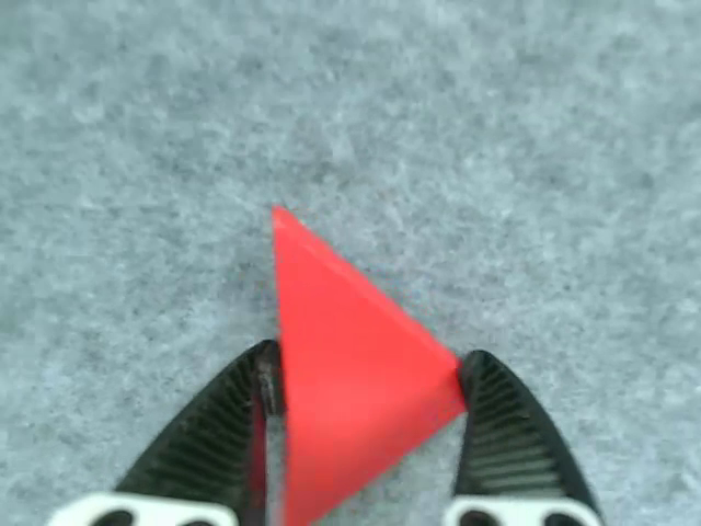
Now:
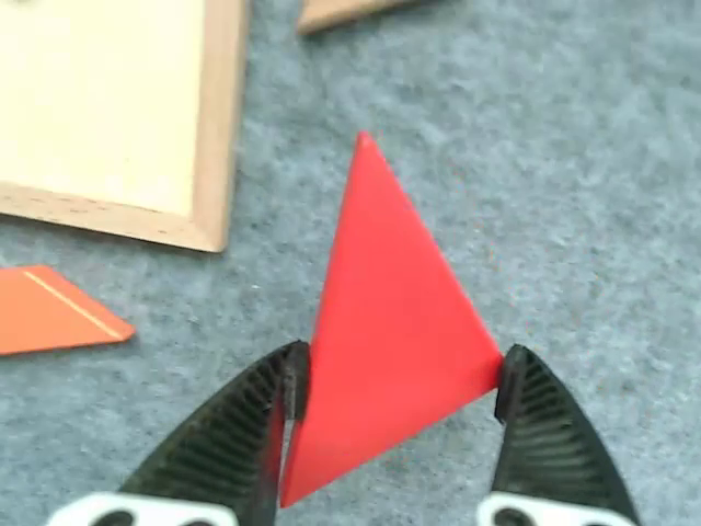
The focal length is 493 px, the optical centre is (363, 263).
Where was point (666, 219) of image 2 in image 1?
[228, 150]
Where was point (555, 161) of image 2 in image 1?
[36, 91]
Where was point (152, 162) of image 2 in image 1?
out of view
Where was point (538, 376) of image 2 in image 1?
on the gripper
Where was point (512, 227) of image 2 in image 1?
[21, 192]
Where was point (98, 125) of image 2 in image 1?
out of view
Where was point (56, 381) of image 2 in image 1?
out of view
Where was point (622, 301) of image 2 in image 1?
[214, 269]
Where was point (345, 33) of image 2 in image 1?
out of view
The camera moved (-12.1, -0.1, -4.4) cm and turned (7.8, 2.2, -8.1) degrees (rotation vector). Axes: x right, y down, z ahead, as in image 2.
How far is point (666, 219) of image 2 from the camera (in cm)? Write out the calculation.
Match in image 1: (228, 150)
Lens distortion: small
With the camera's turn undone = (228, 150) rotated by (-7.8, -2.2, 8.1) degrees = (223, 199)
Disparity in x = 223 - 666 = -443 px
Pixels from centre = 223 - 363 = -140 px
Depth = (focal length * move right - pixels from centre * move ahead) / disparity = (493 * (-12.1) - (-140) * (-4.4)) / (-443) = (-5965.3 - 616) / (-443) = -6581.3 / (-443) = 14.9 cm
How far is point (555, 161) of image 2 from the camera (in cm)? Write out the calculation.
Match in image 1: (36, 91)
Lens distortion: small
With the camera's turn undone = (36, 91) rotated by (-7.8, -2.2, 8.1) degrees = (46, 116)
Disparity in x = 46 - 555 = -509 px
Pixels from centre = 46 - 363 = -317 px
Depth = (focal length * move right - pixels from centre * move ahead) / disparity = (493 * (-12.1) - (-317) * (-4.4)) / (-509) = (-5965.3 - 1394.8) / (-509) = -7360.1 / (-509) = 14.5 cm
